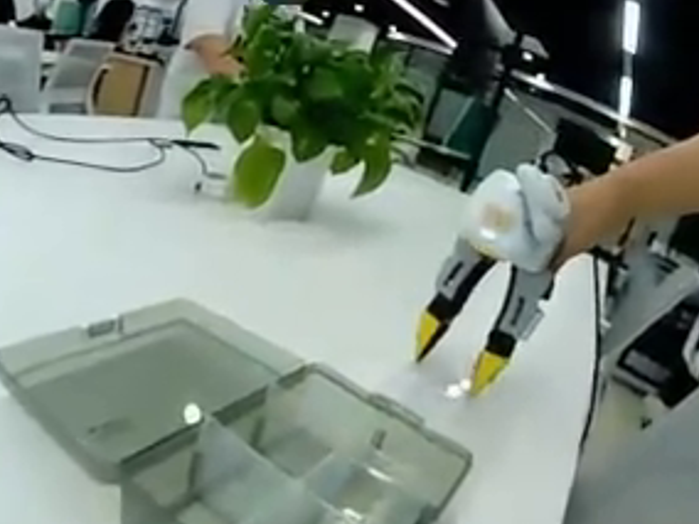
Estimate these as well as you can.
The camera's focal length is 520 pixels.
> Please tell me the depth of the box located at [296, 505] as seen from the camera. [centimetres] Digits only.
20.4
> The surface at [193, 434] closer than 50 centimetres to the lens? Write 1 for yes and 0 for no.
1
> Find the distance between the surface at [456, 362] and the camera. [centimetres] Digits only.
50.3
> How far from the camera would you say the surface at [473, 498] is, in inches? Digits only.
12.2
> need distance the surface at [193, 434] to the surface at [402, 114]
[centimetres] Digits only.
59.7
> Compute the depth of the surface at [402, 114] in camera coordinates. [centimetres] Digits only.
72.9
